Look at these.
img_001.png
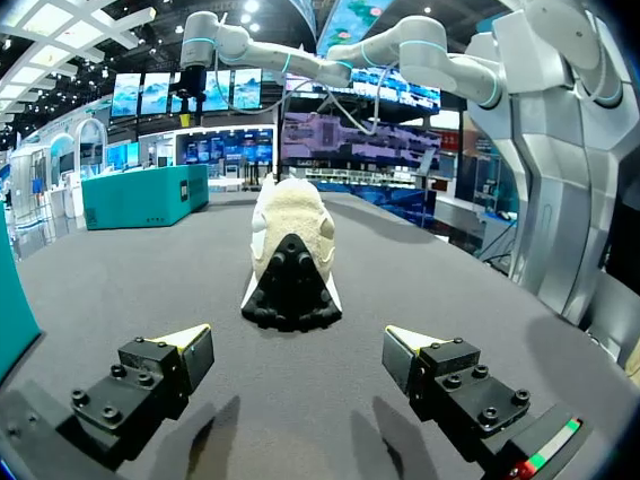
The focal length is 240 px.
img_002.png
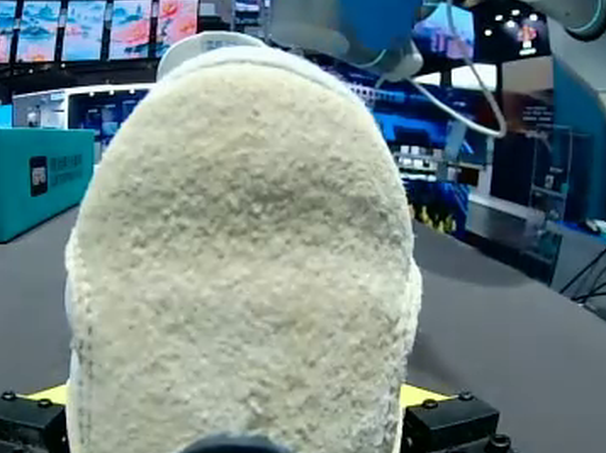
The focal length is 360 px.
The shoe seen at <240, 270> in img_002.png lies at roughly 5.5 cm from the camera.
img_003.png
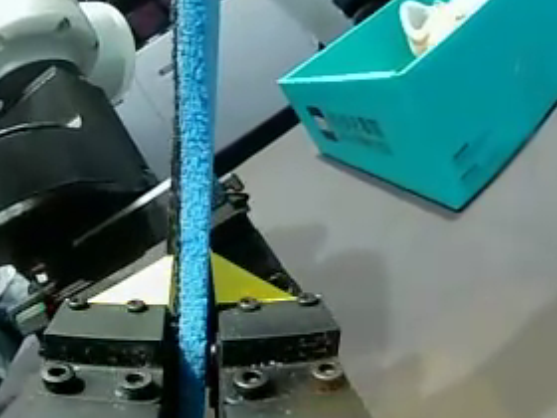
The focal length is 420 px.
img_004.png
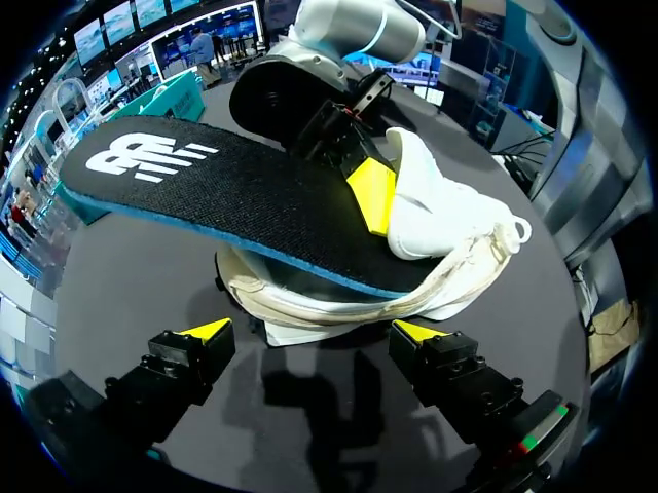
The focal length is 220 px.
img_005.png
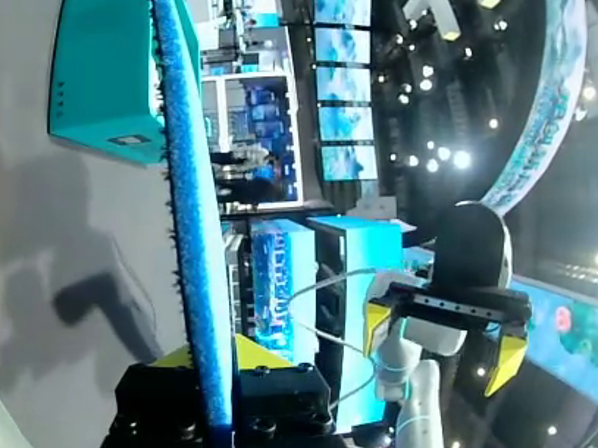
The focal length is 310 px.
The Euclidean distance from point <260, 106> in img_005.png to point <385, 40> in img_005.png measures 359.7 cm.
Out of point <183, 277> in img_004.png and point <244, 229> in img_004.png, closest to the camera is point <244, 229> in img_004.png.
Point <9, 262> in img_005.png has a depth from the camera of 20.1 cm.
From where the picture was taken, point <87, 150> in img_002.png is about 58.5 cm away.
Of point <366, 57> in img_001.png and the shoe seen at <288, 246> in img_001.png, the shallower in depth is the shoe seen at <288, 246> in img_001.png.
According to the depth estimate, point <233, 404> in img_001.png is 11.5 cm from the camera.
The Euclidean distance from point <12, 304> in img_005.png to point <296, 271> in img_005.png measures 254.5 cm.
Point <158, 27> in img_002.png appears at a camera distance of 437.7 cm.
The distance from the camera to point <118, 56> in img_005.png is 27.3 cm.
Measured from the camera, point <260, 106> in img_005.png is 650.3 cm away.
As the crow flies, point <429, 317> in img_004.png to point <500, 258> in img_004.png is 8.5 cm.
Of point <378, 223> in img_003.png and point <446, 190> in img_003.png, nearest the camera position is point <446, 190> in img_003.png.
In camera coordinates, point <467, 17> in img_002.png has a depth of 289.2 cm.
